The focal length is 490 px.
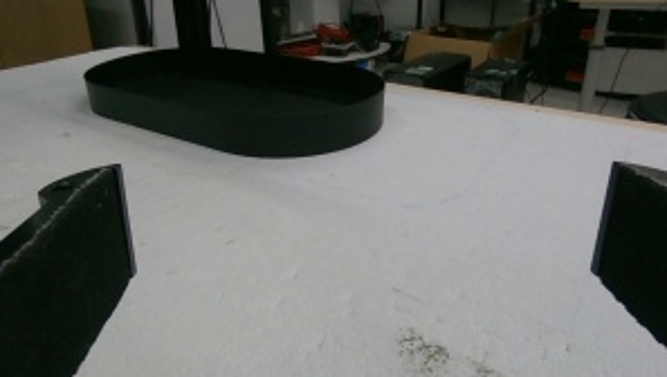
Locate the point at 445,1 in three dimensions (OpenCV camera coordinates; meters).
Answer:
(0.655, -1.100, 2.840)

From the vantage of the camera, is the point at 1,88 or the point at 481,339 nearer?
the point at 481,339

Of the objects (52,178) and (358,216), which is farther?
(52,178)

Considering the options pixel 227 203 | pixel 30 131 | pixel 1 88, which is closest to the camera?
pixel 227 203

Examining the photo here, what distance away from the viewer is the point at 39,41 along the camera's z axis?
1.371 metres

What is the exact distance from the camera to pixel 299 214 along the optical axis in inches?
10.22

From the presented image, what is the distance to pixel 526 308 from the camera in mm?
194

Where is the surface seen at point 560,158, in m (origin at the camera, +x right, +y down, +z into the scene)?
(0.146, -0.020, 0.322)

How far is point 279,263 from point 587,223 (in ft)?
0.504

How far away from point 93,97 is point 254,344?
318mm

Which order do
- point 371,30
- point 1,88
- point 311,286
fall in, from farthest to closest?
point 371,30, point 1,88, point 311,286

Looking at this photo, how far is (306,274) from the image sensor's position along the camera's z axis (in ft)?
0.697

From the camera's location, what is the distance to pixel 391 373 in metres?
0.165

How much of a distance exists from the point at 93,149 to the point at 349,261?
22.6 cm

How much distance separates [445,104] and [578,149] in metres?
0.121

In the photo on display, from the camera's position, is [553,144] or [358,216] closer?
[358,216]

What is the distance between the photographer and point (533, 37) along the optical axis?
2418 millimetres

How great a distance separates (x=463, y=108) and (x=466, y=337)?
0.267 m

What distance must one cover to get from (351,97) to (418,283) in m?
0.261

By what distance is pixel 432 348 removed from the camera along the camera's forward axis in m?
0.175

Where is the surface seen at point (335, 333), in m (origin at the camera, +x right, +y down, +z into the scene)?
(0.001, 0.053, 0.182)

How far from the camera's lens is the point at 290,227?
247 millimetres

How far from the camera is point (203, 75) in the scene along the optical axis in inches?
20.60
